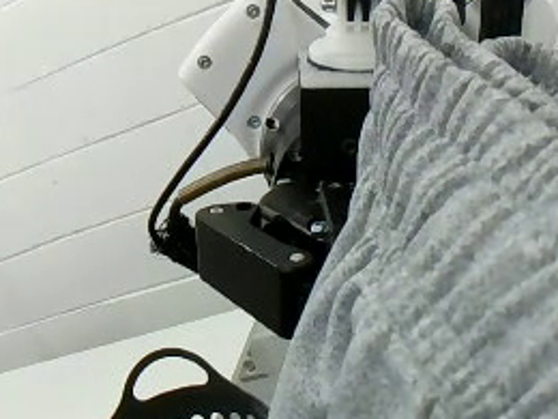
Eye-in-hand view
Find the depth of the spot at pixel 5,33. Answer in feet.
I'd estimate 6ft.

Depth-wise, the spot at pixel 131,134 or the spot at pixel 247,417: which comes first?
The spot at pixel 247,417 is closer to the camera.

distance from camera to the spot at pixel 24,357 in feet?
Roughly 7ft.

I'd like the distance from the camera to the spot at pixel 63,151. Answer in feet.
6ft.

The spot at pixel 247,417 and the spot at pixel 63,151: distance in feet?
It comes to 4ft.

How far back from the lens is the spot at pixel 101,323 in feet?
About 6ft.

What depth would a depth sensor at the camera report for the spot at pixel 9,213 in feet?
Close to 6ft.

